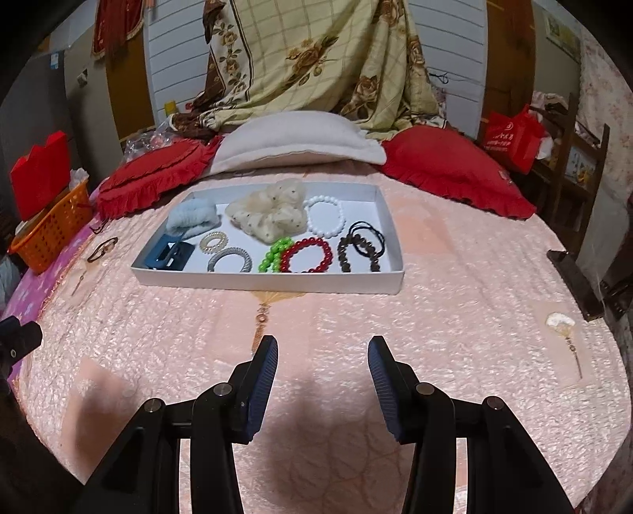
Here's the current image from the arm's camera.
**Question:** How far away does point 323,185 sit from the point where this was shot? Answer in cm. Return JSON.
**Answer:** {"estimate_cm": 39.2}

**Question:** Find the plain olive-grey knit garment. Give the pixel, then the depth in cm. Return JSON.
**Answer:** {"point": null, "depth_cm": null}

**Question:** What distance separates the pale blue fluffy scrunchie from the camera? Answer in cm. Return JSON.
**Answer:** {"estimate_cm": 33.0}

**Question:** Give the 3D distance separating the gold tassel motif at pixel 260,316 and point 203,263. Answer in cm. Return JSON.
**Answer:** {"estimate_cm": 12.3}

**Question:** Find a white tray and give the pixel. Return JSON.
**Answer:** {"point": [269, 283]}

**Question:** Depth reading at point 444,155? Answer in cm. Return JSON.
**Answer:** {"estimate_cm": 42.7}

